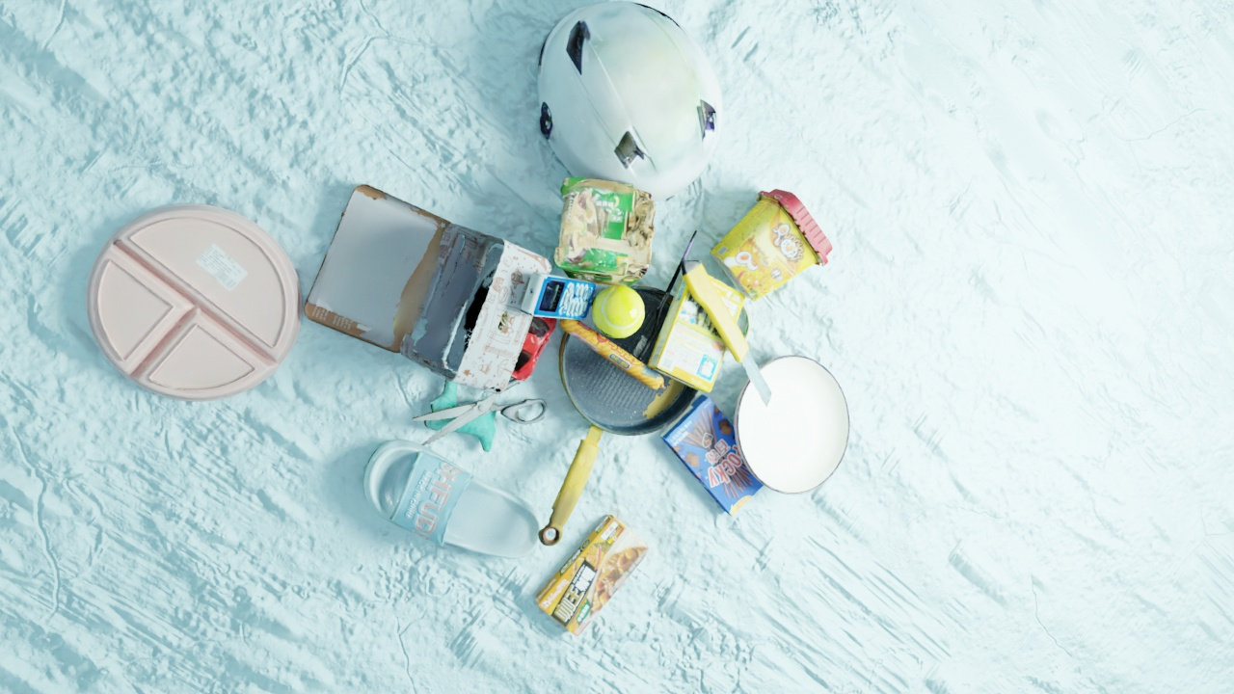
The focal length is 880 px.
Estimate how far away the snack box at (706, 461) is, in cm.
122.5
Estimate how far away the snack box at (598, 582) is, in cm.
119.2
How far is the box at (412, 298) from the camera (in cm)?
105.7
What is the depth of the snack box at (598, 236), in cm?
108.9
